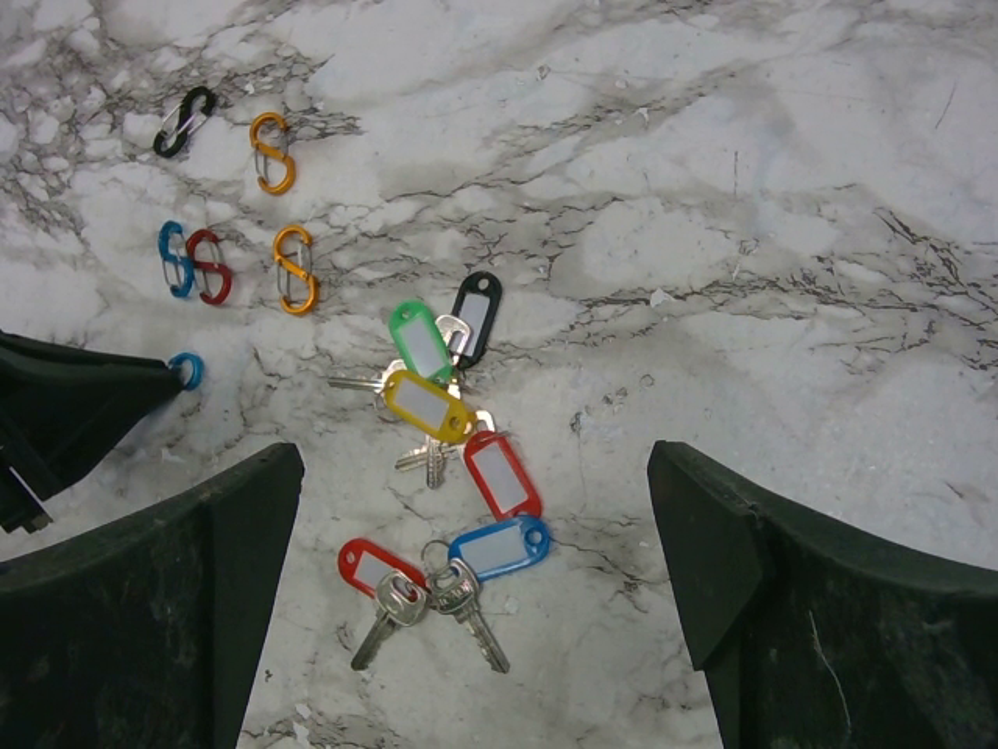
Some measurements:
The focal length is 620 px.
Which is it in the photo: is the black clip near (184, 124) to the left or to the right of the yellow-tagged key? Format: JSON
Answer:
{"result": "left"}
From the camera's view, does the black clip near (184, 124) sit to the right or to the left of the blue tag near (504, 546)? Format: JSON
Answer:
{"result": "left"}
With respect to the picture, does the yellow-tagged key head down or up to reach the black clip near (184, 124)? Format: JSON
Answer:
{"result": "up"}
